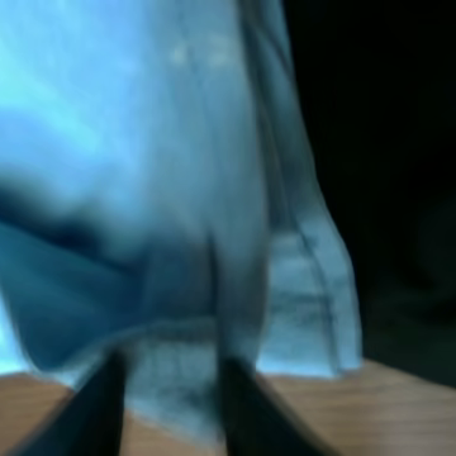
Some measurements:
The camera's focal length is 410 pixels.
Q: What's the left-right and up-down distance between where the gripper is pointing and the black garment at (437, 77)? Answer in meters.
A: Just 0.058 metres right and 0.064 metres up.
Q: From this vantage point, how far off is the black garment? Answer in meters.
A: Around 0.089 metres.
